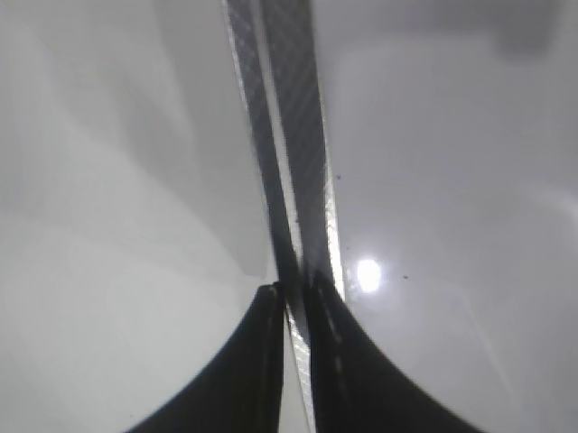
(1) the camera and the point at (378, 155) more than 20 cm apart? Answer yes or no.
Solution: no
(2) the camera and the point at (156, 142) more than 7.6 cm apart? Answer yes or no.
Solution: yes
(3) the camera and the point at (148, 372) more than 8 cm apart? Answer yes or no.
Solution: yes
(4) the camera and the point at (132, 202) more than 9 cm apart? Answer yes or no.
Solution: yes
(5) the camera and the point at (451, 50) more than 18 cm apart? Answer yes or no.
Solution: no
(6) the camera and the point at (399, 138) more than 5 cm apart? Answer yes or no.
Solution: yes
